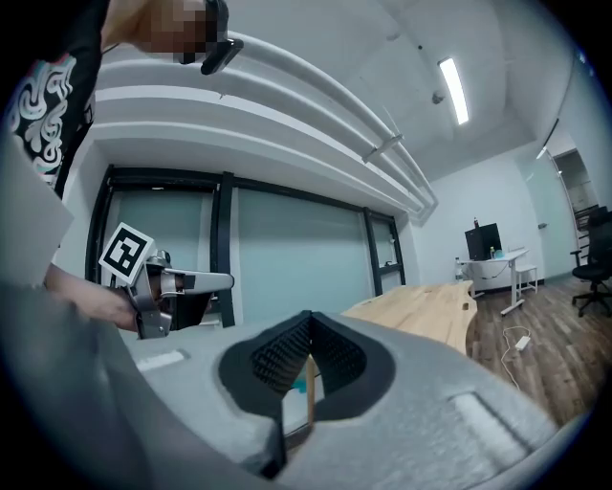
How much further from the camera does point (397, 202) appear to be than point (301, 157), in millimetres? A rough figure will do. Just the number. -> 1030
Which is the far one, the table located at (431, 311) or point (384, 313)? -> point (384, 313)
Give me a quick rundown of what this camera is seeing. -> It's a fisheye view of a room, with a grey gripper and its black textured fingers in the foreground. A person is partly visible on the left, next to another gripper-like device carrying a square marker. Behind are frosted windows, a light wood tabletop, and a white desk with a monitor and a black office chair off to the right.
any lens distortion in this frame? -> Yes, it's strong fisheye distortion, with straight lines bowed and the corners dark.
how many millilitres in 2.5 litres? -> 2500 ml
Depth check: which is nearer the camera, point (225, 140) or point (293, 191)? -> point (225, 140)
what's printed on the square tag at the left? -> a black and white fiducial-style pattern
